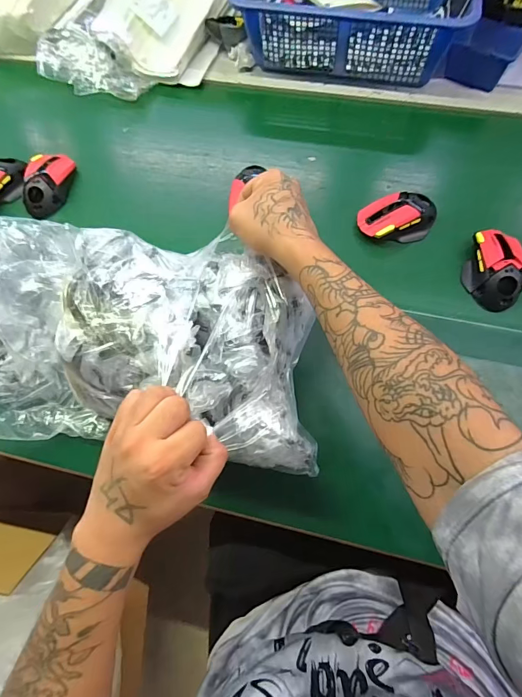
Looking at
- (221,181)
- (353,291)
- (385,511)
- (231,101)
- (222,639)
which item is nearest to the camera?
(353,291)

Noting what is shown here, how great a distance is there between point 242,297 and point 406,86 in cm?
55.0

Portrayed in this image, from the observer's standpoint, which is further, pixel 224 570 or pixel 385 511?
pixel 224 570

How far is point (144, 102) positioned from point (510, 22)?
62.9 centimetres

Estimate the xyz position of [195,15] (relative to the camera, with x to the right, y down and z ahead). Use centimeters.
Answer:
(-12.3, -63.0, 73.7)

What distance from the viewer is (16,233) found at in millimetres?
502

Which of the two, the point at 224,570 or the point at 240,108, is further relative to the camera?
the point at 240,108

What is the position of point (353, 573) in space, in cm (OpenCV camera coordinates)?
(11.5, 27.9, 48.4)

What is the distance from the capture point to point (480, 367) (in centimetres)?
50.0

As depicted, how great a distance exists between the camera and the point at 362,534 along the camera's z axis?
0.453 meters

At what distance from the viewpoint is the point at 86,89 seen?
0.672 meters

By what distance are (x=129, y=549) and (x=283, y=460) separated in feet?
0.515

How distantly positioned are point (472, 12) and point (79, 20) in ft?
2.040

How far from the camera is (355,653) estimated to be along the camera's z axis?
1.141 ft

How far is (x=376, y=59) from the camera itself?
64.6cm

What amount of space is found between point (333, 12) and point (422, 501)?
708 mm

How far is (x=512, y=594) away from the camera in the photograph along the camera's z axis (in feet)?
0.689

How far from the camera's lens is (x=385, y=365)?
0.295m

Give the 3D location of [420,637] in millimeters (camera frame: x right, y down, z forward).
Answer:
(164, 296, 399)

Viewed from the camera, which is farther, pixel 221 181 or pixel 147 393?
pixel 221 181

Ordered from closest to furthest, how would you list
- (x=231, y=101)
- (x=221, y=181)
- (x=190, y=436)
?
(x=190, y=436) < (x=221, y=181) < (x=231, y=101)

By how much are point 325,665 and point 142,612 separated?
0.589 meters

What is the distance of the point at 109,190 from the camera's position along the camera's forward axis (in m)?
0.637
